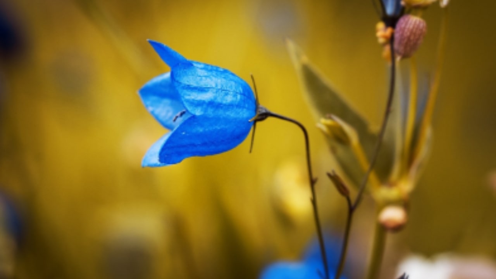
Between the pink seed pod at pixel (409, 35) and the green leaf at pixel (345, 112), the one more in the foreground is the pink seed pod.
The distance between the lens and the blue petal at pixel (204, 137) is 126 mm.
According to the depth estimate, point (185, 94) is 127 mm from the camera.
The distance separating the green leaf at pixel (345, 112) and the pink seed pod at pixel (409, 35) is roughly 27 mm.
